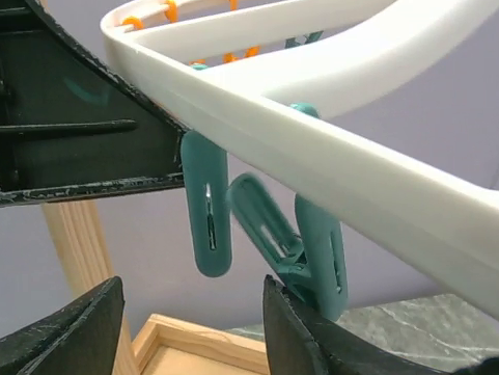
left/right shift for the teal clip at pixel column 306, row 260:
0.036 m right.
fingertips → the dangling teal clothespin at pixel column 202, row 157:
0.048 m.
